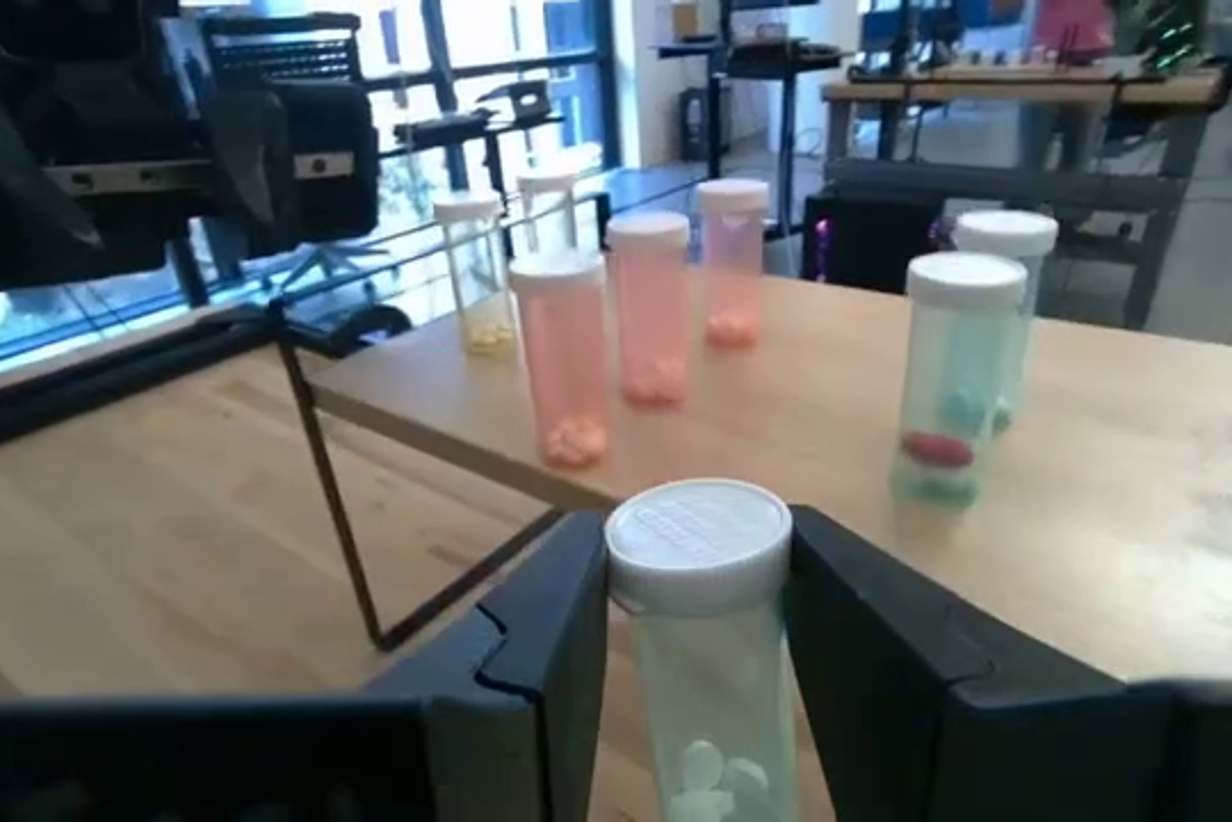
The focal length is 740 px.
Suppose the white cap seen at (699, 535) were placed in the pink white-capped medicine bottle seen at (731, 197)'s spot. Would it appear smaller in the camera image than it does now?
yes
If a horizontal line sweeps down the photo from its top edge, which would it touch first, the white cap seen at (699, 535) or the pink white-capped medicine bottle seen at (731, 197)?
the pink white-capped medicine bottle
